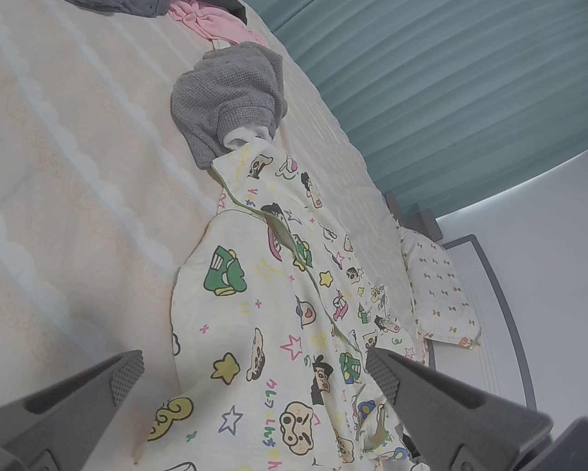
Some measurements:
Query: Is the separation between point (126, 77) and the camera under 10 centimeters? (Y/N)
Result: N
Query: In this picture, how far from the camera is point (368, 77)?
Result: 123.2 centimeters
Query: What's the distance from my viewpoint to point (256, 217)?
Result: 25.2 centimeters
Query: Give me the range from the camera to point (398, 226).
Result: 138.9 centimeters
